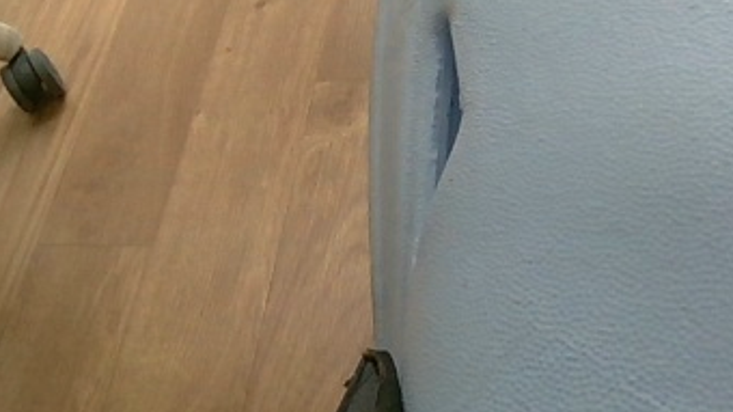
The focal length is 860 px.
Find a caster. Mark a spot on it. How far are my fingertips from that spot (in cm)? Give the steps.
Where the fingertips would meet: pixel (407, 380), depth ≈ 10.2 cm
Caster: pixel (33, 80), depth ≈ 80.2 cm
Forward = object depth − fingertip depth = 80.2 − 10.2 = 70.0 cm
Right of the fingertips ≈ -28.7 cm
Down from the fingertips ≈ -13.1 cm
Total distance = √(forward² + right² + down²) = √(70.0² + (-28.7)² + (-13.1)²) = 76.8 cm
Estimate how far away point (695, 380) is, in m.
0.06
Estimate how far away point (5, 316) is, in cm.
70.6
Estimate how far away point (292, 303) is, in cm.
64.1
